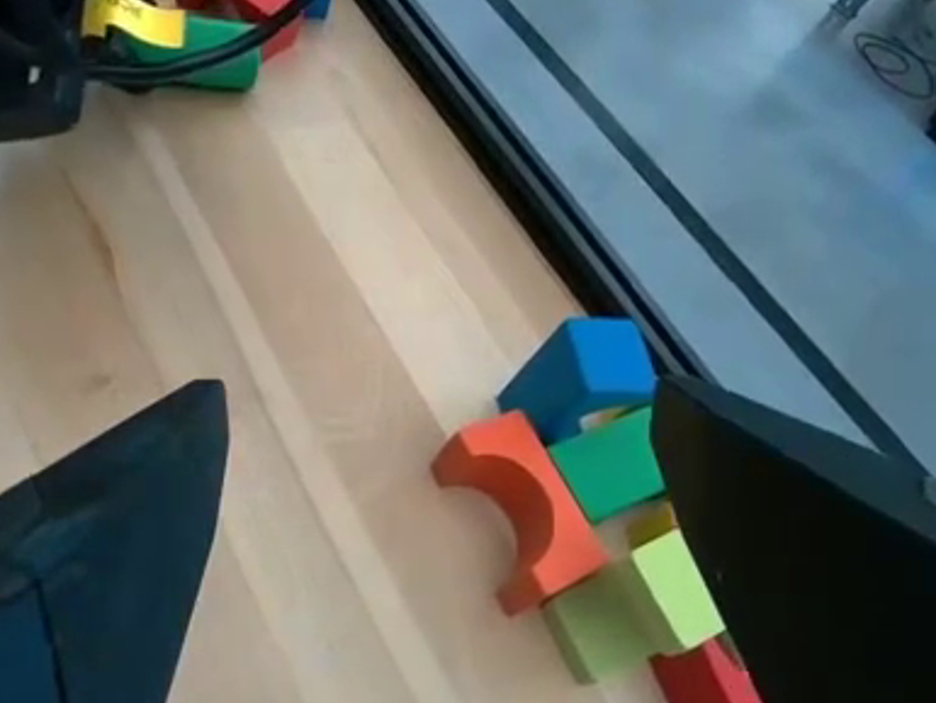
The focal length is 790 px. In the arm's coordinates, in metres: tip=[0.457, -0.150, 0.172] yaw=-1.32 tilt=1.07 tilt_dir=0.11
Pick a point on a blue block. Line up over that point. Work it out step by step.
Blue block: pixel (579, 370)
Spot straight below the gripper: (249, 693)
Offset right in the picture ~ 0.097 m
Offset up in the picture ~ 0.094 m
Picture right, in the arm's axes = (cos(yaw), sin(yaw)) = (cos(-1.32), sin(-1.32)) = (0.248, -0.969)
Picture up, in the arm's axes = (-sin(yaw), cos(yaw)) = (0.969, 0.248)
Move = offset right * picture right + offset up * picture up = 0.097 * (0.248, -0.969) + 0.094 * (0.969, 0.248) = (0.115, -0.071) m
Target = tip + move = (0.457, -0.150) + (0.115, -0.071) = (0.572, -0.221) m
Distance to move = sqrt(0.115**2 + (-0.071)**2) = 0.135 m
Lined up before the move (within 0.02 m)? 0.135 >= 0.02, so no
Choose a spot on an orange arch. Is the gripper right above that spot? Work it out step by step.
Orange arch: pixel (519, 499)
Spot straight below the gripper: (249, 693)
Offset right in the picture ~ 0.090 m
Offset up in the picture ~ 0.066 m
Picture right, in the arm's axes = (cos(yaw), sin(yaw)) = (cos(-1.32), sin(-1.32)) = (0.248, -0.969)
Picture up, in the arm's axes = (-sin(yaw), cos(yaw)) = (0.969, 0.248)
Move = offset right * picture right + offset up * picture up = 0.090 * (0.248, -0.969) + 0.066 * (0.969, 0.248) = (0.086, -0.071) m
Target = tip + move = (0.457, -0.150) + (0.086, -0.071) = (0.543, -0.221) m
Distance to move = sqrt(0.086**2 + (-0.071)**2) = 0.112 m
Lined up (within 0.02 m)? 0.112 >= 0.02, so no
